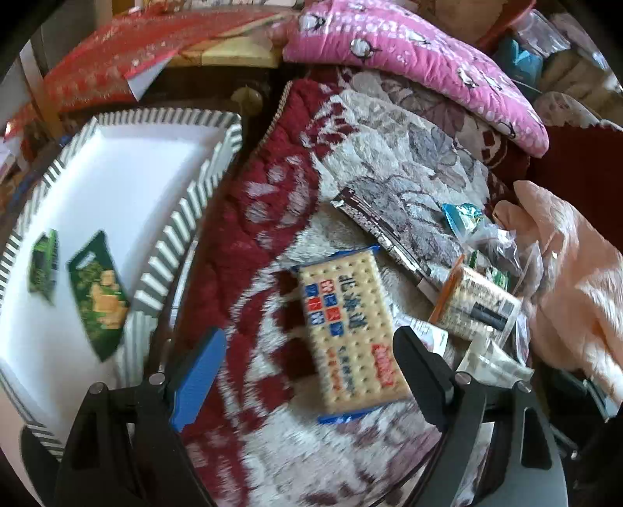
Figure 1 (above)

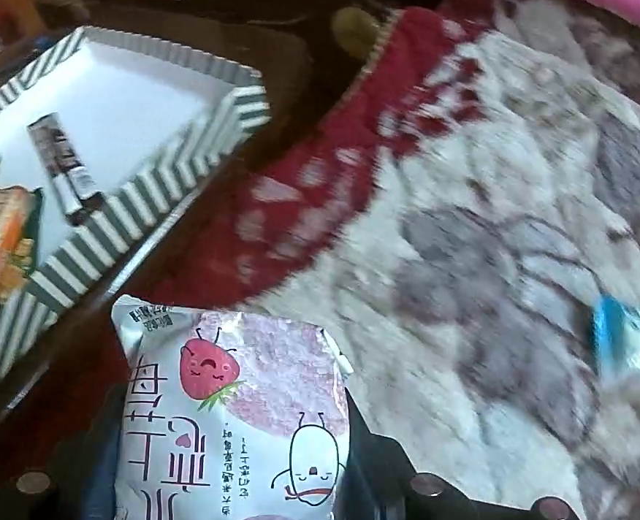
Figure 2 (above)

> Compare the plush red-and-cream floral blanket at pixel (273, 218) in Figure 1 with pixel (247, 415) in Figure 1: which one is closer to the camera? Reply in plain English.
Pixel (247, 415) in Figure 1 is in front.
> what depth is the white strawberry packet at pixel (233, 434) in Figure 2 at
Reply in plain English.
Approximately 9 cm.
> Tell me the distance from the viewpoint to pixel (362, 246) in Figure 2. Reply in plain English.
Depth: 23 cm.
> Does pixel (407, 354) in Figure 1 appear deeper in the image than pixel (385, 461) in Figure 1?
No.
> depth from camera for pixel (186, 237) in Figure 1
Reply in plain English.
About 16 cm from the camera.
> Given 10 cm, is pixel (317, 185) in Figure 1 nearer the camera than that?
No.
